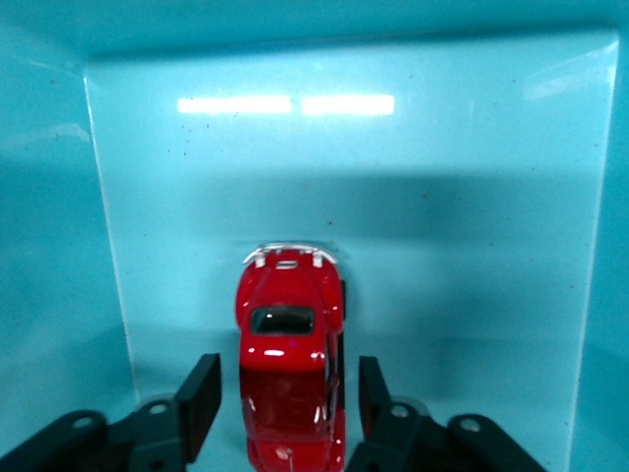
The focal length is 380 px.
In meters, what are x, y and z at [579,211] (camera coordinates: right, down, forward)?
(0.111, -0.011, 0.160)

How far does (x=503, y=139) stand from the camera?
156 millimetres

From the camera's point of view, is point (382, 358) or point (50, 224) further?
point (382, 358)

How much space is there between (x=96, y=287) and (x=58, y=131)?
0.225 ft

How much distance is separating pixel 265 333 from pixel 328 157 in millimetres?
77

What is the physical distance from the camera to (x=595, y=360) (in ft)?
0.545

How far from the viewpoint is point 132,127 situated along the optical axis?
167mm

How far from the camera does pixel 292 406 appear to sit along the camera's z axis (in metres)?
0.144

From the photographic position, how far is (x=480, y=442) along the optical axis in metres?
0.098

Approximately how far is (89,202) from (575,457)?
258 mm

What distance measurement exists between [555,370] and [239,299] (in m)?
0.150

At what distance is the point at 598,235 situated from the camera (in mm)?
161

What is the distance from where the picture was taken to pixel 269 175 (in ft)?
0.547

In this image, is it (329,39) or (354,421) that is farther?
(354,421)

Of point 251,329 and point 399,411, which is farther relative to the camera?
point 251,329

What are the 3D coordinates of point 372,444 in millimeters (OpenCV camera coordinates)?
(14, 51, 93)

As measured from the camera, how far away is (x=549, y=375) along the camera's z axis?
17.7 cm
